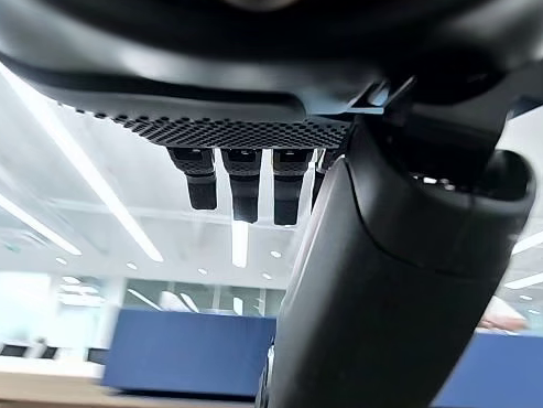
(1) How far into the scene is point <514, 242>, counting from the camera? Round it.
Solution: 6cm.
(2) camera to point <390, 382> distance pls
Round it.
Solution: 7cm.
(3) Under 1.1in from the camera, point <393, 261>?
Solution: Nope.
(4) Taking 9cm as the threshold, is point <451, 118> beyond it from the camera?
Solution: Nope.
